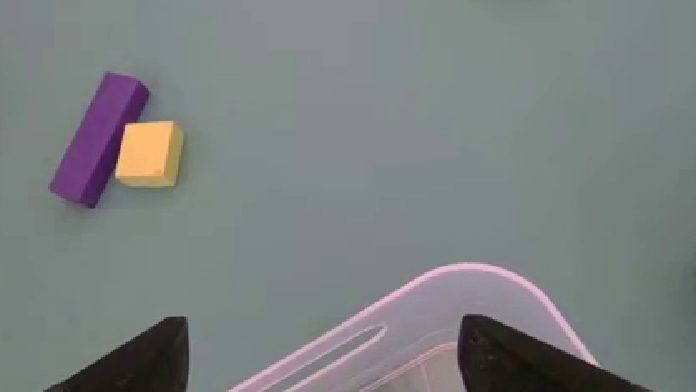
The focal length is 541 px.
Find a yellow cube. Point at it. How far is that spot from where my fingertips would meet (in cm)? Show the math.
Where the fingertips would meet: at (321, 338), depth ≈ 10.9 cm
Yellow cube: at (148, 155), depth ≈ 28.3 cm
Ahead = object depth - fingertip depth = 28.3 - 10.9 = 17.4 cm
Right of the fingertips ≈ -7.4 cm
Down from the fingertips ≈ -6.6 cm
Distance = √(ahead² + right² + down²) = √(17.4² + (-7.4)² + (-6.6)²) = 20.0 cm
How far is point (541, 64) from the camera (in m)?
0.243
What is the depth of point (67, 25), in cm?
35.5
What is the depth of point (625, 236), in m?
0.213
